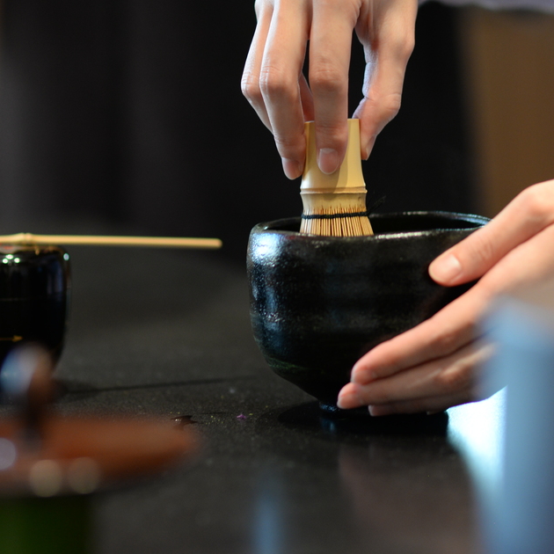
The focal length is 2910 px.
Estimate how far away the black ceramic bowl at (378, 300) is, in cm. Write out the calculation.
Edges: (249, 286), (468, 286)
True size ≈ 10.4 cm
Size in pixels = 468 - 249 = 219 px
Depth = focal length · true size / size in pixels = 2910 · 10.4 / 219 = 138.2 cm
